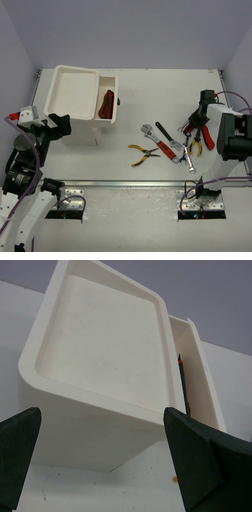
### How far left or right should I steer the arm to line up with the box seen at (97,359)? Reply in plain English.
The TCP must translate sideways to align with the box seen at (97,359), by 0.8 cm left.

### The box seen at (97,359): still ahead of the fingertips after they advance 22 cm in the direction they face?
no

